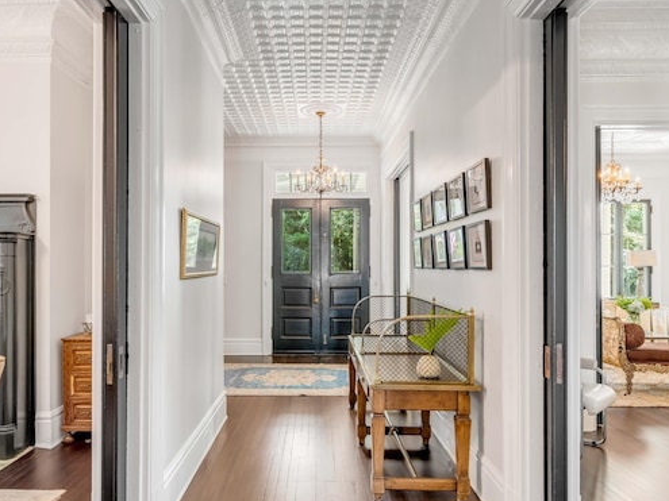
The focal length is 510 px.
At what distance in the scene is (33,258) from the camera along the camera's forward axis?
3.60 meters

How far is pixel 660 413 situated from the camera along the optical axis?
4763 millimetres

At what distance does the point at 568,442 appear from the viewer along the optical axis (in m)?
2.33

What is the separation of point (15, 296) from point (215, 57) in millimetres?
2326

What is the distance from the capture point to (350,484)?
303 centimetres

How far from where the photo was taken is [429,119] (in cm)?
436

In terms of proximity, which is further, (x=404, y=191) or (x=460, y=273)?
(x=404, y=191)

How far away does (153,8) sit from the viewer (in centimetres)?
240

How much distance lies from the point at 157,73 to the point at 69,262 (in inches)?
84.8

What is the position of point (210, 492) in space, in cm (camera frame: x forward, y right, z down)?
(288, -72, 140)

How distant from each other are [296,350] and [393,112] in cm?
357

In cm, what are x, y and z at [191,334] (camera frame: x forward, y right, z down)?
(317, -91, 53)

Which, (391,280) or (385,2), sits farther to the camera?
(391,280)

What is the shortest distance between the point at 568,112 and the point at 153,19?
195 cm

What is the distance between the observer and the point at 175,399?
2.77 m

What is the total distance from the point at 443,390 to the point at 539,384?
63 cm

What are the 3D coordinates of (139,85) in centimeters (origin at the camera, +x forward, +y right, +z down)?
(237, -92, -78)

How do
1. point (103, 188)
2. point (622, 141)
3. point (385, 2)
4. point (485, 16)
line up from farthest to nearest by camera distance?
1. point (622, 141)
2. point (385, 2)
3. point (485, 16)
4. point (103, 188)

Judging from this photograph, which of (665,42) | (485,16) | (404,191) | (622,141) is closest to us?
(485,16)

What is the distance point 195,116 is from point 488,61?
181 cm

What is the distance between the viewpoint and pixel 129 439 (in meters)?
2.30

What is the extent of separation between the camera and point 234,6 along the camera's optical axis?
3.42m

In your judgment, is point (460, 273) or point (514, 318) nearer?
point (514, 318)
